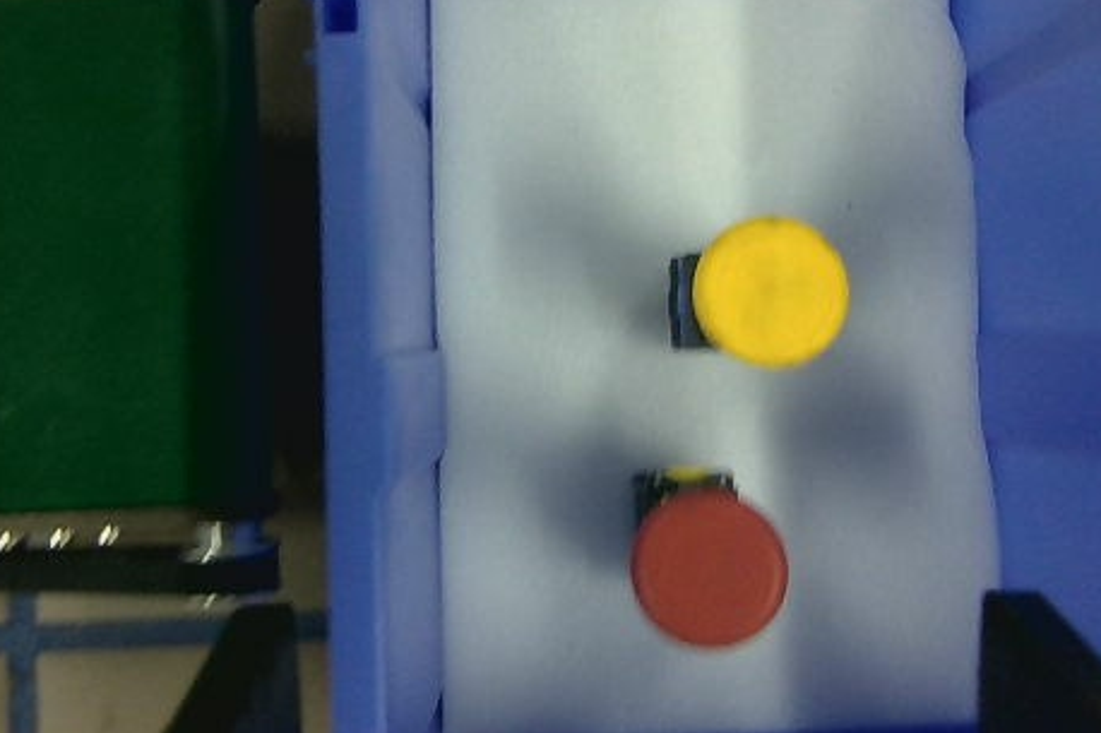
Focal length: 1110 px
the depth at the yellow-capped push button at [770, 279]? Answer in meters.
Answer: 0.272 meters
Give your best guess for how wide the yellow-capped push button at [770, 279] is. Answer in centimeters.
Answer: 3.8 centimeters
